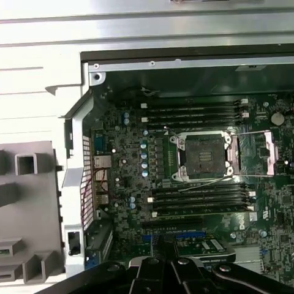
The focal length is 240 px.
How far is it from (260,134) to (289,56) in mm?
168

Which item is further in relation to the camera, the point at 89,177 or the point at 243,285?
the point at 89,177

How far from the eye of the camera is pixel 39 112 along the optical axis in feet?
1.26

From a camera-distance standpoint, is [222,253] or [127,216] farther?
[127,216]

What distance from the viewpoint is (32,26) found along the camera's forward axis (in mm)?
388

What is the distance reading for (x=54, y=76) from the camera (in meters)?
0.21

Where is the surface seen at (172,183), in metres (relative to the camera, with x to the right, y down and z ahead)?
(0.038, 0.054, 0.361)

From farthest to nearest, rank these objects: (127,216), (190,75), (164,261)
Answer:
(127,216)
(190,75)
(164,261)

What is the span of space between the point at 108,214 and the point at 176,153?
0.13 m

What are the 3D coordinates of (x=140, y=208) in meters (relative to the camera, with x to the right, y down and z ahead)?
(-0.010, 0.091, 0.358)

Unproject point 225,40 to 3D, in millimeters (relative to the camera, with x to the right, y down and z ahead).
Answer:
(126, -172, 389)

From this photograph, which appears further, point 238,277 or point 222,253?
point 222,253

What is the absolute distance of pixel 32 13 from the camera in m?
0.39

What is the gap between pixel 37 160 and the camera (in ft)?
1.12

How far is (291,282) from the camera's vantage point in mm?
360

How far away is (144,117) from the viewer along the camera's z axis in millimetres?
347

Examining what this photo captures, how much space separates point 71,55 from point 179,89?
16.2 centimetres

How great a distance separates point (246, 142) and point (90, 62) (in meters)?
0.26

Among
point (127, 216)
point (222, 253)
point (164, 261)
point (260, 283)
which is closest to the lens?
point (260, 283)

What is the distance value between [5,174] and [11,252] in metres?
0.12

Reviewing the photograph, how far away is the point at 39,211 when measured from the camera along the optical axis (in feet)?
1.22

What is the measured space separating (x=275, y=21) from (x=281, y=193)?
27.5 cm

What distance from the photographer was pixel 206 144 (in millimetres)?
362
